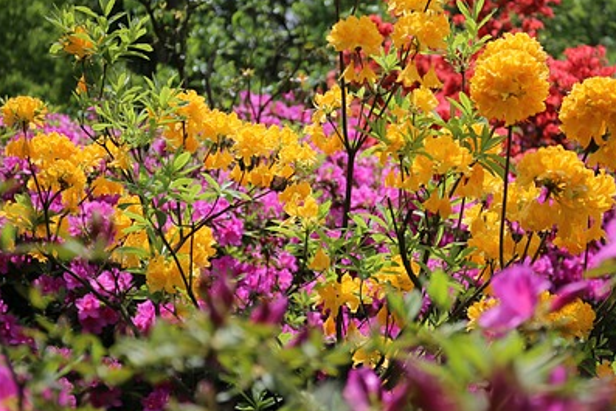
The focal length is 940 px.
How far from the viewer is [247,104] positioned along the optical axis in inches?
265

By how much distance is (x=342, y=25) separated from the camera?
7.64 ft

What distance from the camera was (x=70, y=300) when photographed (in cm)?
314

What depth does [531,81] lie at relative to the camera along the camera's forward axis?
189 centimetres

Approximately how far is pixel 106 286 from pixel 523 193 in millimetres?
1492

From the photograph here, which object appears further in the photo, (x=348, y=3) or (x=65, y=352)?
(x=348, y=3)

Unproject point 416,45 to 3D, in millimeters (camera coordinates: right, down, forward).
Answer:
(283, -417, 2437)

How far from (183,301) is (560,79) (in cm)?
396

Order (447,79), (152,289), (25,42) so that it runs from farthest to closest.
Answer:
1. (25,42)
2. (447,79)
3. (152,289)

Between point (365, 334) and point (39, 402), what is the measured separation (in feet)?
4.71

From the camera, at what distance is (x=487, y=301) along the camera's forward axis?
234 centimetres

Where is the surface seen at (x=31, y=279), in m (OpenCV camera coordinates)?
(-0.99, 0.27, 3.50)

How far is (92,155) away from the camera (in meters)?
2.68

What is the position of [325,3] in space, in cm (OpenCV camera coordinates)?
(19, -230, 1070)

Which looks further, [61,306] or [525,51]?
[61,306]

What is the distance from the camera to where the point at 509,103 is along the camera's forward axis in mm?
1909

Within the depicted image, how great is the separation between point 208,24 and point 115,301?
8667 mm

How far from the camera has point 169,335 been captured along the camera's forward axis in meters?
1.11

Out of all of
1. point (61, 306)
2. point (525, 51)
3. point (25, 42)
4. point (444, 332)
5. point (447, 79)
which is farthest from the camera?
point (25, 42)

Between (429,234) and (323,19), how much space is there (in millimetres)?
8524

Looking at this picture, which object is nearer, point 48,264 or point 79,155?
point 79,155

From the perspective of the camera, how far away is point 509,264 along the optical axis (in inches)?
84.6

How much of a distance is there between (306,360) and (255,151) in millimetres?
1402
